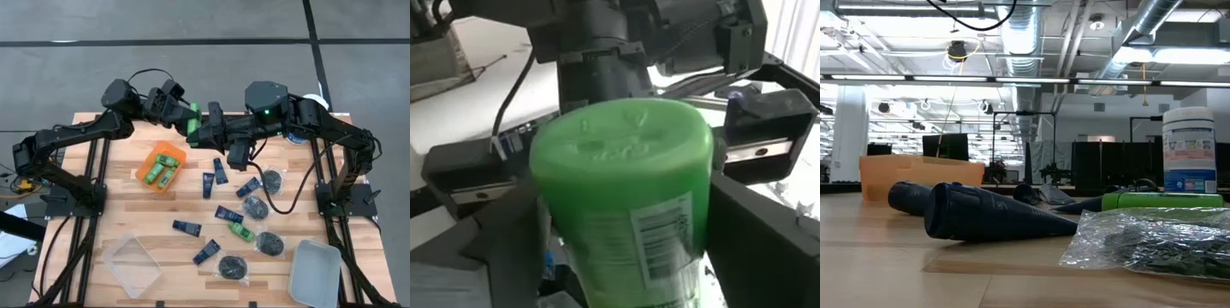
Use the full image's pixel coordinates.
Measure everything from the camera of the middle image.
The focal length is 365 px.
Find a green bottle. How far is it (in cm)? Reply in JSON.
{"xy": [623, 204], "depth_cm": 7.2}
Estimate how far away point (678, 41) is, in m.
0.239
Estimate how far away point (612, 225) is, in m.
0.075
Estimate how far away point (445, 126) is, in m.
4.740
